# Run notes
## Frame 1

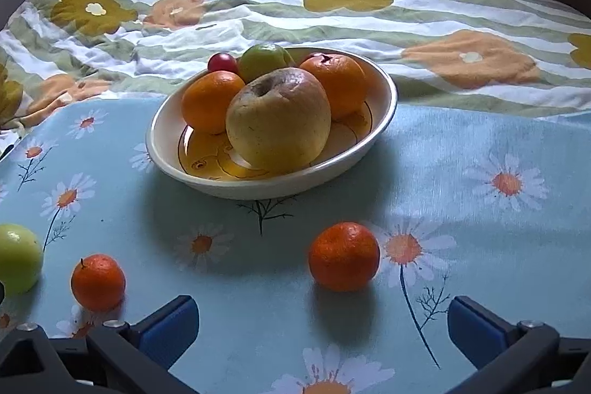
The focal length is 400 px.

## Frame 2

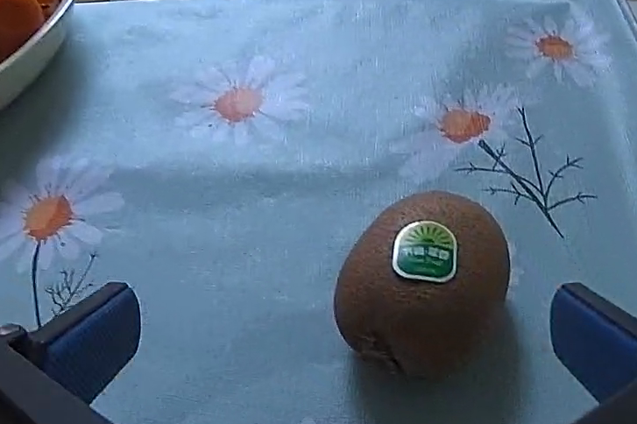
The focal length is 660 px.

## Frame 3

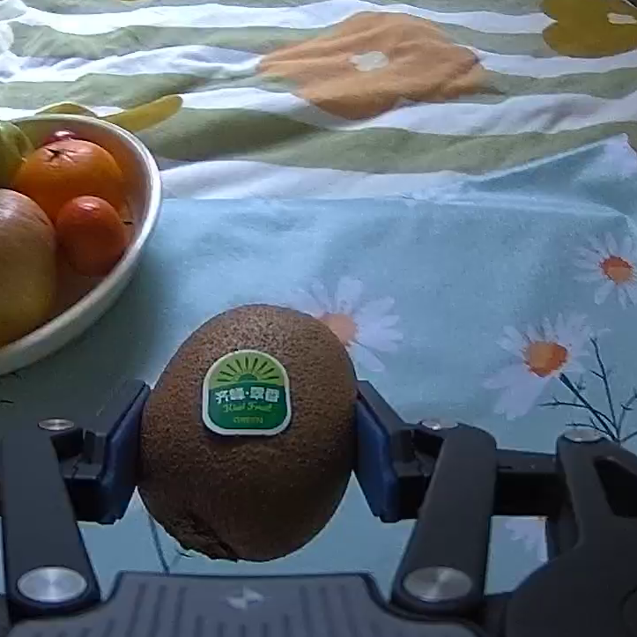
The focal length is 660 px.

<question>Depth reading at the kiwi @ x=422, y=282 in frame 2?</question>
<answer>180 millimetres</answer>
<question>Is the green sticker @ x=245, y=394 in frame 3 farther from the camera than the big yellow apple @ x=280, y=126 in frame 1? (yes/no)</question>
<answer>no</answer>
